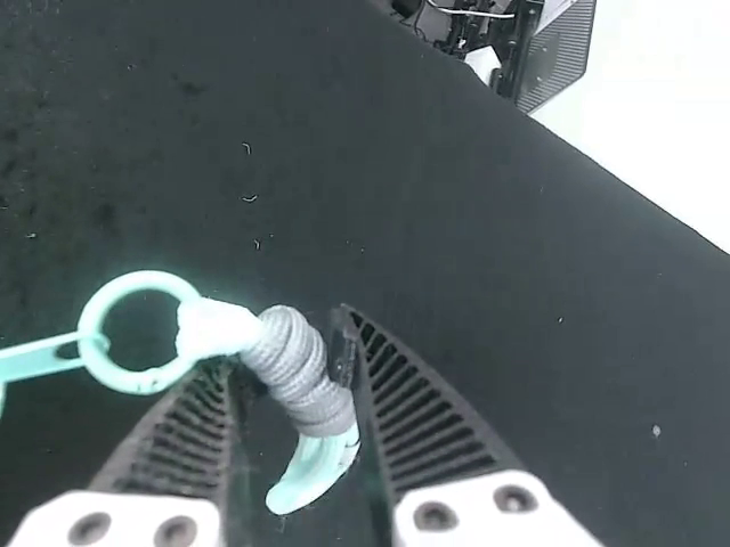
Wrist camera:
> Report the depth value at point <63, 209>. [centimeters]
26.5 cm.
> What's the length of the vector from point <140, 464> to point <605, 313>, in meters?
0.374 m.
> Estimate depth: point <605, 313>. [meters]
0.387 m.
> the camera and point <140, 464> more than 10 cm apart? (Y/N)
N.
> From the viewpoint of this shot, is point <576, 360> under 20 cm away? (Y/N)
N.
